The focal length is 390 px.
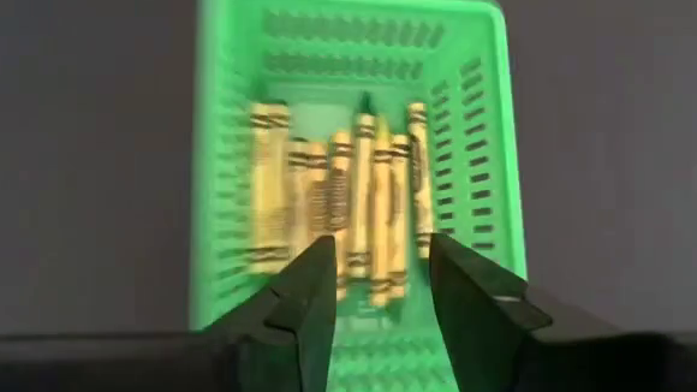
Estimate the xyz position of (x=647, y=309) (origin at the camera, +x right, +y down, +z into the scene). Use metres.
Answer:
(0.163, 0.062, 0.213)

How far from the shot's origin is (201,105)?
183mm

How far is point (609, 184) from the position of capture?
219 mm

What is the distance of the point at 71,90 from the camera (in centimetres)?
17.3

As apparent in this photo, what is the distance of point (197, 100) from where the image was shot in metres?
0.18

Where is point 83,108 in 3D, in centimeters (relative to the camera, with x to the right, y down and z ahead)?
(-11.9, -3.9, 17.3)

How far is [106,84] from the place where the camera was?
176 mm

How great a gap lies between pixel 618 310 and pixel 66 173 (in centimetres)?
28.1

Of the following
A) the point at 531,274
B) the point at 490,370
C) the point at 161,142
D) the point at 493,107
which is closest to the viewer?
the point at 490,370

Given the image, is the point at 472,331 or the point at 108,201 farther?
the point at 108,201

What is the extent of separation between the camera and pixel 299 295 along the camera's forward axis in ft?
0.24

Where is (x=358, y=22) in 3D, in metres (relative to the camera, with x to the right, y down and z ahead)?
(0.004, -0.069, 0.154)

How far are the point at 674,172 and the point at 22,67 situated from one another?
34.3 centimetres

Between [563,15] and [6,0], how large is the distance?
28.5 cm

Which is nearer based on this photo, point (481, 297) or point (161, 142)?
point (481, 297)

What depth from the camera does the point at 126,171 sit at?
0.17 meters

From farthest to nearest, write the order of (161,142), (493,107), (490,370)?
1. (161,142)
2. (493,107)
3. (490,370)

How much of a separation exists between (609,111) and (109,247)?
27.0cm

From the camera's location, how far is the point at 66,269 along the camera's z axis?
0.16m

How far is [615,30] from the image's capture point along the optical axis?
23.3cm

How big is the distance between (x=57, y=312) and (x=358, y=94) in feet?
0.54

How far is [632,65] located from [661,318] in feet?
0.48

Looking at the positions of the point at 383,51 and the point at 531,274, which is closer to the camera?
the point at 383,51
